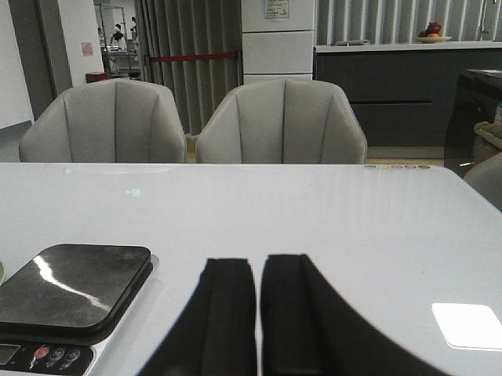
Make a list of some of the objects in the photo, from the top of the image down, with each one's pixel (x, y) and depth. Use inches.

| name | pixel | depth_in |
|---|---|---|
| beige upholstered chair | [288, 120] | 46.1 |
| beige upholstered chair | [124, 121] | 48.1 |
| brown bag | [488, 142] | 59.7 |
| beige upholstered chair | [485, 177] | 28.7 |

